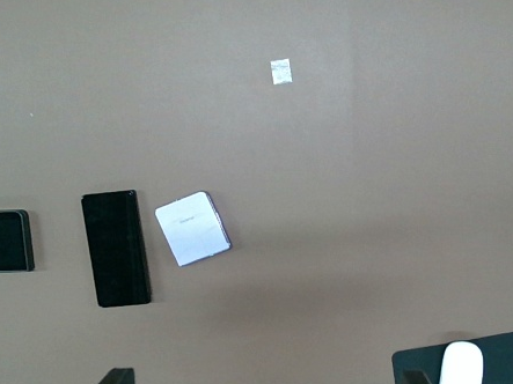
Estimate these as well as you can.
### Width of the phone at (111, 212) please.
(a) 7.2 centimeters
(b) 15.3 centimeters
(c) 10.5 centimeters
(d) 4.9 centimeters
(a)

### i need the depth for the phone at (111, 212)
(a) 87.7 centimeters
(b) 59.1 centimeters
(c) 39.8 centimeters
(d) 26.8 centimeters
(b)

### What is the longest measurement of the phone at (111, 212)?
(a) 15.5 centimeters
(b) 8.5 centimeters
(a)

